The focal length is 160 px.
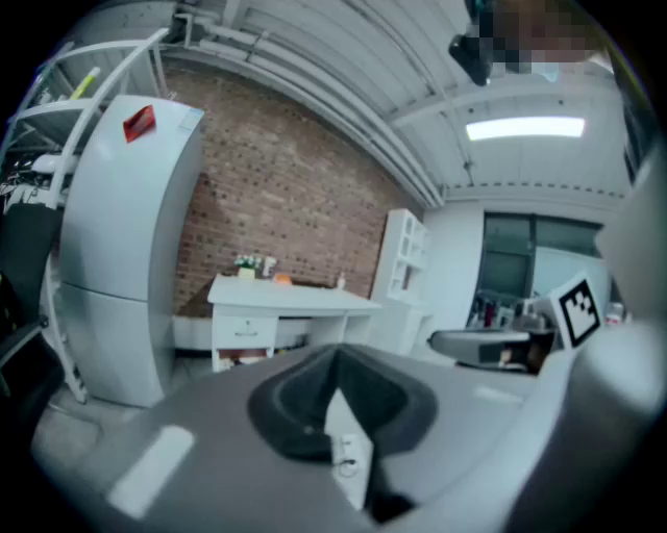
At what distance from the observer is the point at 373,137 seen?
1462 millimetres

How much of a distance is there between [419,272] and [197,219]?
2987 millimetres

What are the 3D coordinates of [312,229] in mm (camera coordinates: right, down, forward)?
(-213, -354, 1442)

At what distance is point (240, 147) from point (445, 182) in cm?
318.5

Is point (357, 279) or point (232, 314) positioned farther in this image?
point (357, 279)

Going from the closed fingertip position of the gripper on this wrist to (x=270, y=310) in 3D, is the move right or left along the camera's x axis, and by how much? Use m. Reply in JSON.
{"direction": "left", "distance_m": 0.339}

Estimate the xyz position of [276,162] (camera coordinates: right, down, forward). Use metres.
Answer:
(-0.487, -0.876, 1.131)

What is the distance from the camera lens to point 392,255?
1880 mm

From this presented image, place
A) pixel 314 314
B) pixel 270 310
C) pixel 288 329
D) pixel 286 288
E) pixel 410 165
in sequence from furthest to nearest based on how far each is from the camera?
pixel 410 165 → pixel 288 329 → pixel 286 288 → pixel 314 314 → pixel 270 310

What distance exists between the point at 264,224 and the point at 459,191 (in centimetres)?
324.3

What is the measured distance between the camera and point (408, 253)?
1.97 meters

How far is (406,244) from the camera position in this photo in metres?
1.97

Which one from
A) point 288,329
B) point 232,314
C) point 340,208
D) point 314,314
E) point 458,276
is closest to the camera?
point 232,314

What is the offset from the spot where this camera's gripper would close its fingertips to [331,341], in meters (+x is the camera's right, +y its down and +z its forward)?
(-0.031, 0.532, 1.046)

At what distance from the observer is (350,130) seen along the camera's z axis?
4.630ft

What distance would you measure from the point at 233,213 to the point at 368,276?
1636 millimetres

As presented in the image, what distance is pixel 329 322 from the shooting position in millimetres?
1221

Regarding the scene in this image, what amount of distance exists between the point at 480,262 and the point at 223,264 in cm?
332.6

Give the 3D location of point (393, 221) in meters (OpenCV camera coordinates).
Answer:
(0.769, -0.606, 1.952)

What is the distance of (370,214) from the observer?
1881 mm

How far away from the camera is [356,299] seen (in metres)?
1.32

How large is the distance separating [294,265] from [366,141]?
5.290 ft

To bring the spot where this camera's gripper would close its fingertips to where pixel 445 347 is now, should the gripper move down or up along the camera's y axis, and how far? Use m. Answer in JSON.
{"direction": "down", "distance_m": 0.035}

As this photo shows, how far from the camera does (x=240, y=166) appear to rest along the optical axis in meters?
0.97

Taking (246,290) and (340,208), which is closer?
(246,290)

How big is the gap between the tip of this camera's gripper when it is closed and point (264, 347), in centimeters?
84.7

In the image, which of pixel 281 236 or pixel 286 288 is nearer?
pixel 286 288
